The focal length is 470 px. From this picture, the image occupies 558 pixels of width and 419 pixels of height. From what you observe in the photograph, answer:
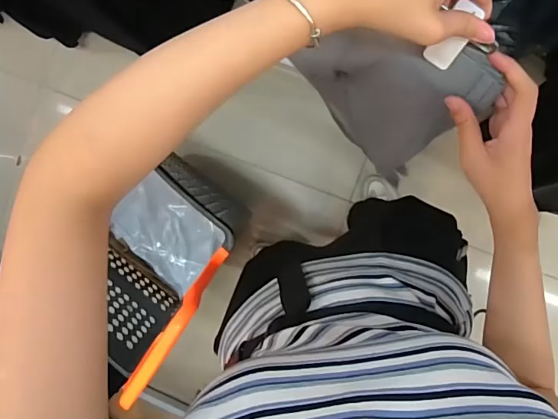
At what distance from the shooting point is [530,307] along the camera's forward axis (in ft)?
1.233

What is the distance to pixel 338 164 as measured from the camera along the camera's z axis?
1.554 meters

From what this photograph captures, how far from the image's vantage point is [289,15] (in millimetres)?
263

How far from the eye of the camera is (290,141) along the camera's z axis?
158.4cm

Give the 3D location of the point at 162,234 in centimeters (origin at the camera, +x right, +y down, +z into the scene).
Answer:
(-33.1, 7.2, 131.9)

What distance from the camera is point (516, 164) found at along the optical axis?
0.335 meters

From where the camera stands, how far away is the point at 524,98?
31.4 centimetres

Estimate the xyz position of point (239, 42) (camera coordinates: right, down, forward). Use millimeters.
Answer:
(-23, -94, 255)

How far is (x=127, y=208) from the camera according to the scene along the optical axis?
52.22 inches

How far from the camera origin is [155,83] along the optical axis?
9.84 inches

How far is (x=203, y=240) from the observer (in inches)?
52.69

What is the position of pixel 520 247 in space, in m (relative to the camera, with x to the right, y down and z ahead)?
(0.205, 0.035, 0.364)
